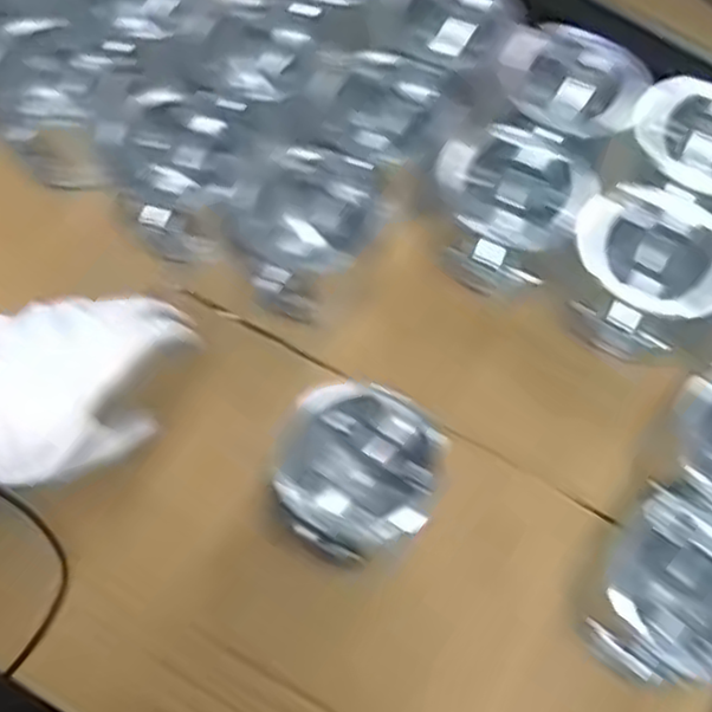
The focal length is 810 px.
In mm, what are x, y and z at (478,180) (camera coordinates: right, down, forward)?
(103, -146, 685)

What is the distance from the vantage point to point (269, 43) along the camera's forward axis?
0.75 meters

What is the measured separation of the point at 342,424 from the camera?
58.9cm

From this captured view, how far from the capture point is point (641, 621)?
0.53 meters

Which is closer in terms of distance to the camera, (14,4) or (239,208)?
(239,208)

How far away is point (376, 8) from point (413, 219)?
0.609 ft

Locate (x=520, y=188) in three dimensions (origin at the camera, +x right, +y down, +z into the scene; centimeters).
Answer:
(14.1, -14.1, 69.2)

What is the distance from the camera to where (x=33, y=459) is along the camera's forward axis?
39.9 centimetres

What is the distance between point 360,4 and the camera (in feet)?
2.43

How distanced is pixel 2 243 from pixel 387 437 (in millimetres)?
398

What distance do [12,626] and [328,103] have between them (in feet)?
1.58

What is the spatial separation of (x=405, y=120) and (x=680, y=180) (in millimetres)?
240

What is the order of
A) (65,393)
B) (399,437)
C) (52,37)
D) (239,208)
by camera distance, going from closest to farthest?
(65,393) → (399,437) → (239,208) → (52,37)

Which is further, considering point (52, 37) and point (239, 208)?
point (52, 37)

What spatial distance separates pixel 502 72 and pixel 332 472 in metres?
0.38

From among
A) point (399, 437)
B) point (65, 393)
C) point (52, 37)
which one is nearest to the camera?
point (65, 393)

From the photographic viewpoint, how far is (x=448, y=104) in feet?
2.36

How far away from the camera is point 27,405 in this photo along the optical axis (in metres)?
0.39

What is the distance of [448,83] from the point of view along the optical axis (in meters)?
0.72

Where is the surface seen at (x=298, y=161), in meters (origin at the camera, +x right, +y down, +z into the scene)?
(-0.044, -0.153, 0.661)

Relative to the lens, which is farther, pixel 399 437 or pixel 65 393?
pixel 399 437

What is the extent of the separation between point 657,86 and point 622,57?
0.151ft

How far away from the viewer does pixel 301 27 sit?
0.76 metres
